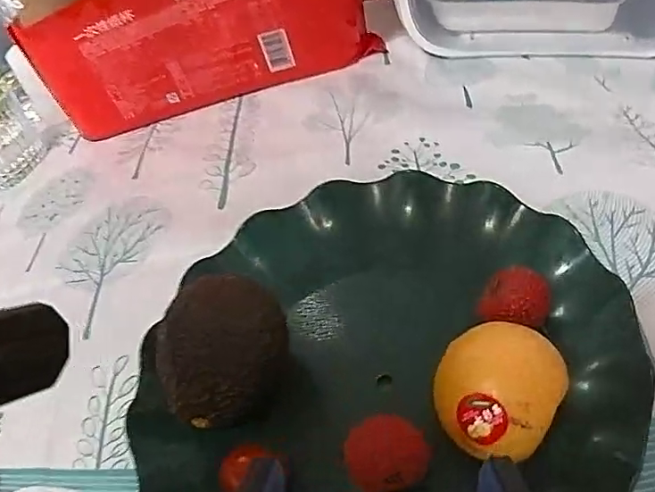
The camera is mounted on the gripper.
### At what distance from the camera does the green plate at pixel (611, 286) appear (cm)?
23.9 cm

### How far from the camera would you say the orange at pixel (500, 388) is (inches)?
7.6 in

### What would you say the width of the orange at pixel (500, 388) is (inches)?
2.0 in

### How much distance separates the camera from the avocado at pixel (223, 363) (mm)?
224 mm

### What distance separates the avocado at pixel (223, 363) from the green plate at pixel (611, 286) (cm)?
17.9 cm

